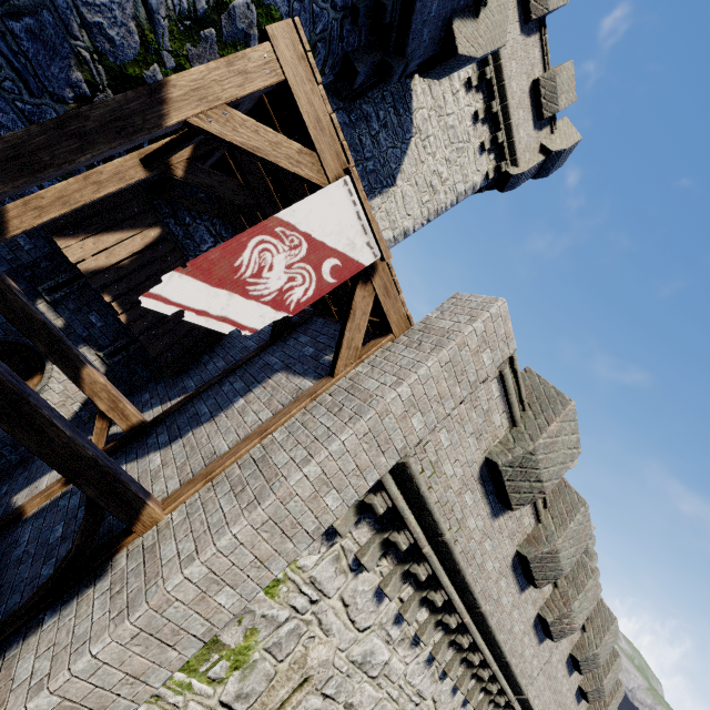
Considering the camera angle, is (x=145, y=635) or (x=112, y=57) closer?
(x=145, y=635)

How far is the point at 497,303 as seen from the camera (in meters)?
5.21

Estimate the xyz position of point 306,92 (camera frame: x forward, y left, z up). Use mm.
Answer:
(4051, 551, 2994)

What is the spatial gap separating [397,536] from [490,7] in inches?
464

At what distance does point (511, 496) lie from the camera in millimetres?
6129

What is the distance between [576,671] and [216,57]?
19.2 metres

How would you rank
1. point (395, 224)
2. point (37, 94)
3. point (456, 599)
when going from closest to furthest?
point (37, 94) < point (456, 599) < point (395, 224)

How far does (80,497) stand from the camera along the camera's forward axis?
557 cm

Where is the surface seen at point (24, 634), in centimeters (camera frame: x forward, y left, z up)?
(375, 349, -295)

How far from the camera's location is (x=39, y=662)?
133 inches

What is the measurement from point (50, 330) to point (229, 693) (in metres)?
5.82

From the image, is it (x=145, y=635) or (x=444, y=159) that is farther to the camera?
(x=444, y=159)

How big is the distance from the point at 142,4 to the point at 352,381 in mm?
5883

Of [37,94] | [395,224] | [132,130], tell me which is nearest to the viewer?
[132,130]

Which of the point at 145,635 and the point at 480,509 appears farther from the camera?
the point at 480,509

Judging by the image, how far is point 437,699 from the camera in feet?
26.8

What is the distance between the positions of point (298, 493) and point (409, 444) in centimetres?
165

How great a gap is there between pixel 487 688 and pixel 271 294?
1104cm

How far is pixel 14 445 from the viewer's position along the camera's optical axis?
7.66m

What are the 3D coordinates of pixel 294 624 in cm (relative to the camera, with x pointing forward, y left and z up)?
(520, 89, -394)

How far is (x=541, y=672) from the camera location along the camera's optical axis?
9.99 metres

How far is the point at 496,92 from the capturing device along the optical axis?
40.2 ft

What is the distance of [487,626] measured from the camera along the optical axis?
294 inches
